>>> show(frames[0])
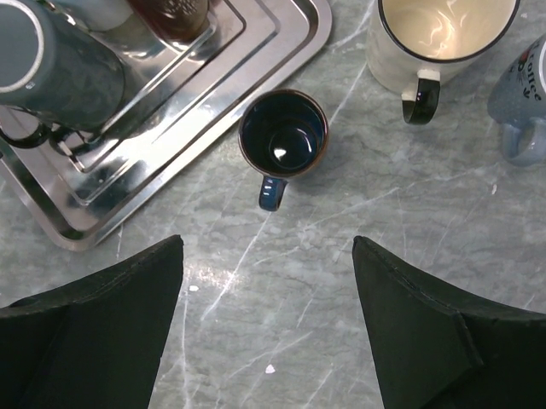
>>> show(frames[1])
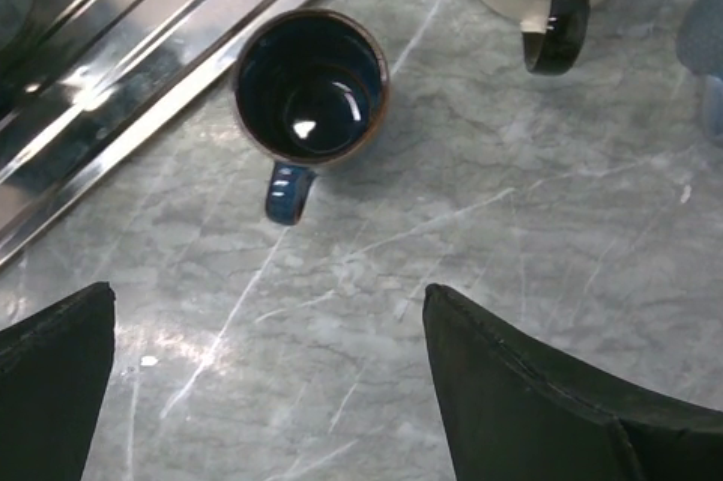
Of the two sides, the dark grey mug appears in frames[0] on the left.
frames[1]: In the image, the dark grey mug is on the right.
